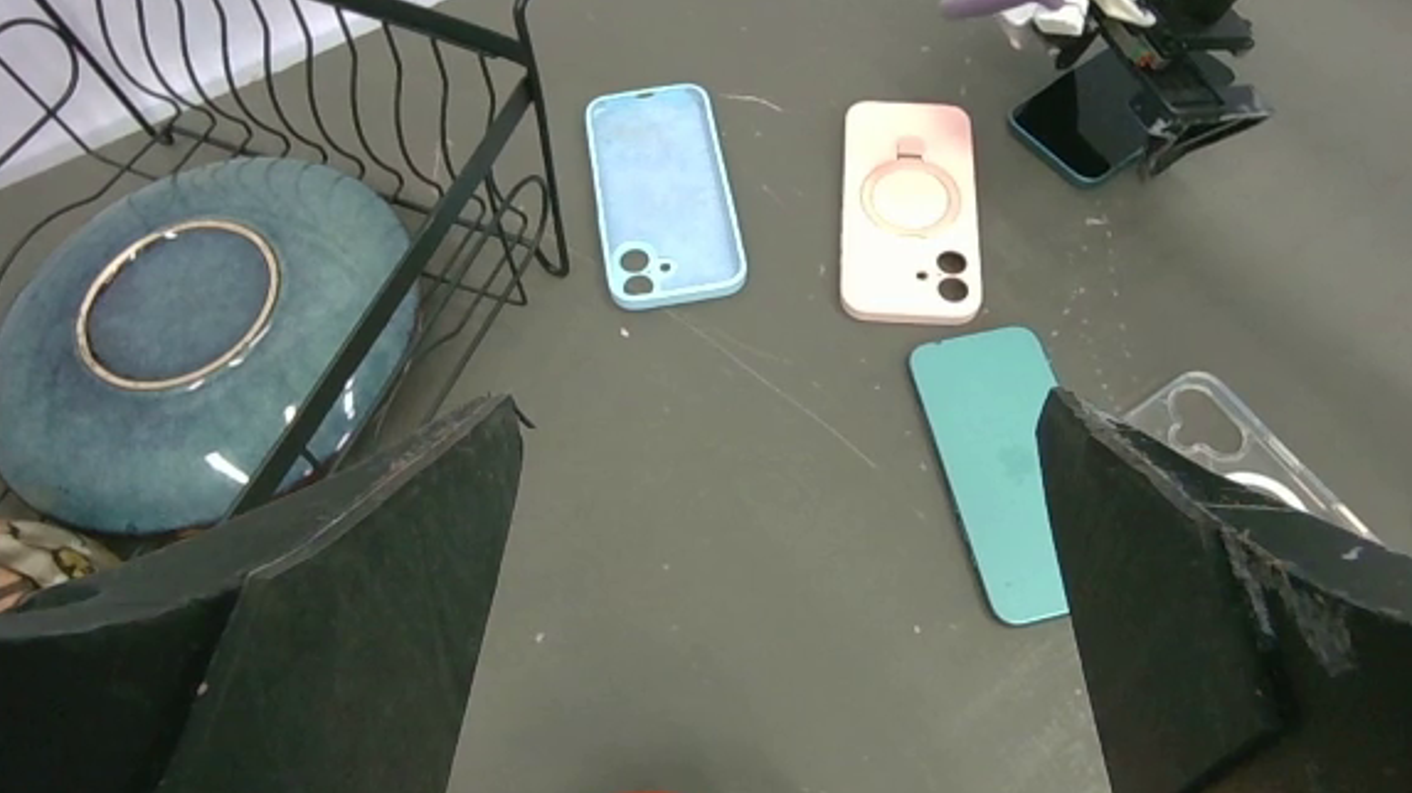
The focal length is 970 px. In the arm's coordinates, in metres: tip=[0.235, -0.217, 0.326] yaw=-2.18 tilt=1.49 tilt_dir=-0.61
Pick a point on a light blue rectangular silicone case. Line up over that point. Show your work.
Light blue rectangular silicone case: pixel (661, 183)
Where the gripper would land: (783, 766)
Offset right in the picture ≈ -0.071 m
Offset up in the picture ≈ 0.309 m
Picture right, in the arm's axes = (cos(yaw), sin(yaw)) = (cos(-2.18), sin(-2.18)) = (-0.572, -0.820)
Picture up, in the arm's axes = (-sin(yaw), cos(yaw)) = (0.820, -0.572)
Move = offset right × picture right + offset up × picture up = -0.071 × (-0.572, -0.820) + 0.309 × (0.820, -0.572) = (0.294, -0.119) m
Target = tip + move = (0.235, -0.217) + (0.294, -0.119) = (0.529, -0.336) m
Length of the move = √(0.294² + (-0.119)²) = 0.317 m
Lined up before the move (within 0.02 m)? 0.317 ≥ 0.02, so no
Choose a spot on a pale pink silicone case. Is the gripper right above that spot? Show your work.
Pale pink silicone case: pixel (912, 237)
Where the gripper would land: (783, 766)
Offset right in the picture ≈ 0.072 m
Offset up in the picture ≈ 0.266 m
Picture right, in the arm's axes = (cos(yaw), sin(yaw)) = (cos(-2.18), sin(-2.18)) = (-0.572, -0.820)
Picture up, in the arm's axes = (-sin(yaw), cos(yaw)) = (0.820, -0.572)
Move = offset right × picture right + offset up × picture up = 0.072 × (-0.572, -0.820) + 0.266 × (0.820, -0.572) = (0.177, -0.211) m
Target = tip + move = (0.235, -0.217) + (0.177, -0.211) = (0.412, -0.428) m
Length of the move = √(0.177² + (-0.211)²) = 0.275 m
Lined up (within 0.02 m)? 0.275 ≥ 0.02, so no
